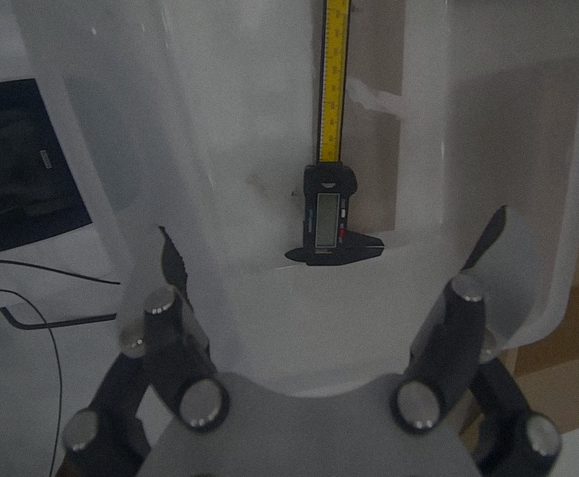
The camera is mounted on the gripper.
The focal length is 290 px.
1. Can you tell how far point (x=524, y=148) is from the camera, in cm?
It's about 12.3 centimeters away.
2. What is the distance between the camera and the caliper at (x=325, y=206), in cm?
Somewhere near 18.6 centimeters.
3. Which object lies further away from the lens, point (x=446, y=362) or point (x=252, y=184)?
I think point (x=252, y=184).
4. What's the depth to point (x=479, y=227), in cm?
Around 17.2 centimeters.
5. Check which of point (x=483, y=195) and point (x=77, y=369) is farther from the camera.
Farther: point (x=77, y=369)
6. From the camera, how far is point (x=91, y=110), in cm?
The depth is 10.6 centimeters.
